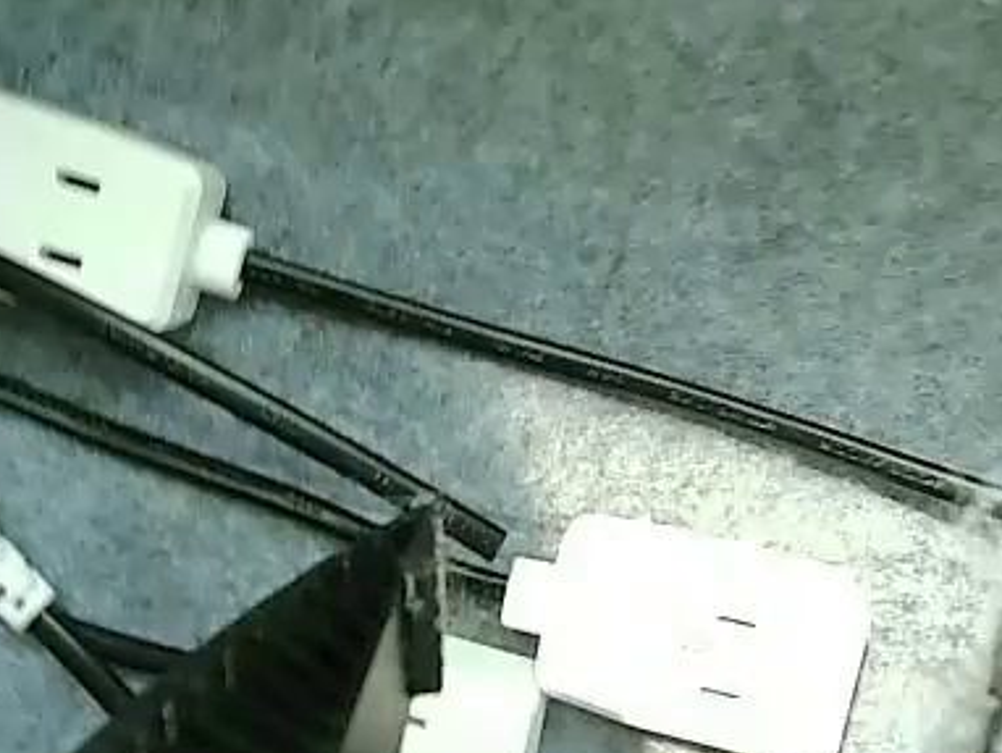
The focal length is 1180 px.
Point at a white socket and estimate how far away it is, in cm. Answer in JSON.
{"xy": [701, 638], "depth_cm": 19.8}
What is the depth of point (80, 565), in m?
0.220
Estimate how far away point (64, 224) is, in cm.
18.8
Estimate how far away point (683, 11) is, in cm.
19.4
